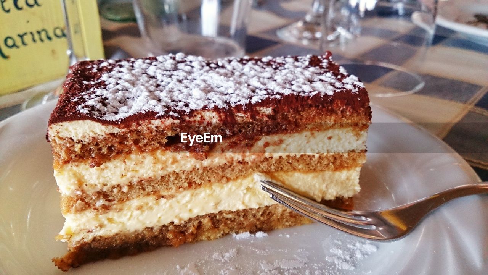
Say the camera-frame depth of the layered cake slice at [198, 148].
Approximately 5.9 inches.
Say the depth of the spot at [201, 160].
Approximately 6.0 inches.
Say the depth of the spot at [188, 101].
Approximately 5.8 inches.
